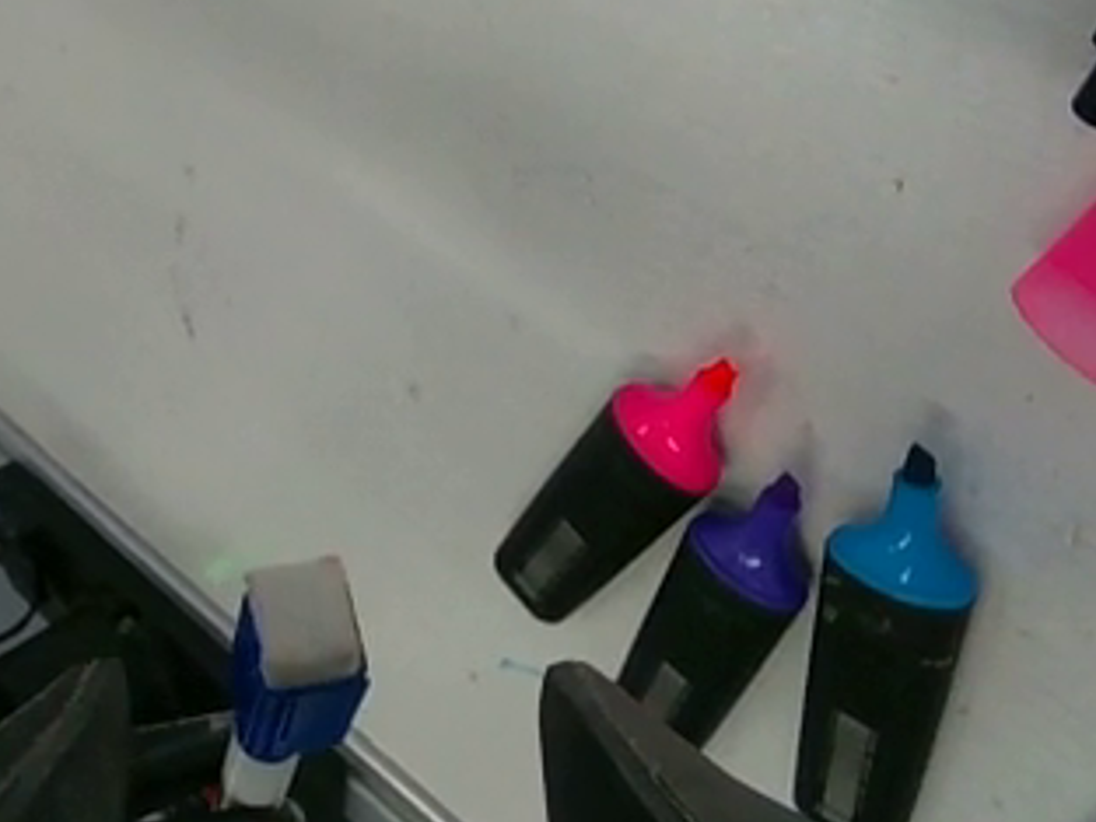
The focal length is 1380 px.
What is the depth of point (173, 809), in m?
0.184
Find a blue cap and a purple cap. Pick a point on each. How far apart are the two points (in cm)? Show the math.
Blue cap: at (898, 550), depth ≈ 24.3 cm
Purple cap: at (758, 557), depth ≈ 26.9 cm
Offset across the image ≈ 1.8 cm
Depth offset = 26.9 - 24.3 = 2.6 cm
Straight-line distance = √(offset across the image² + depth offset²) = √(1.8² + 2.6²) = 3.2 cm
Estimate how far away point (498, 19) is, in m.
0.278
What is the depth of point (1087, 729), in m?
0.243
